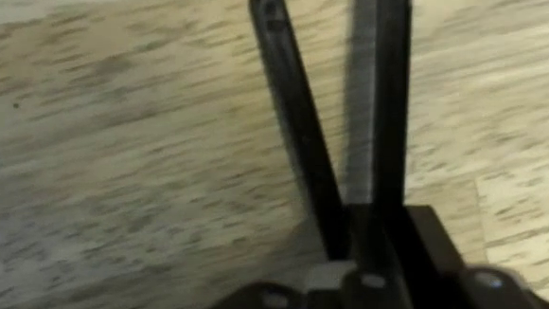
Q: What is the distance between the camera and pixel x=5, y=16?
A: about 15.3 cm
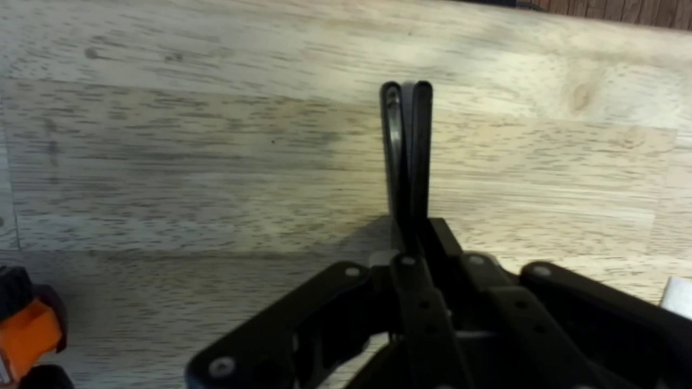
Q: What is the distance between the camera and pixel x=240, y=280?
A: about 16.8 cm
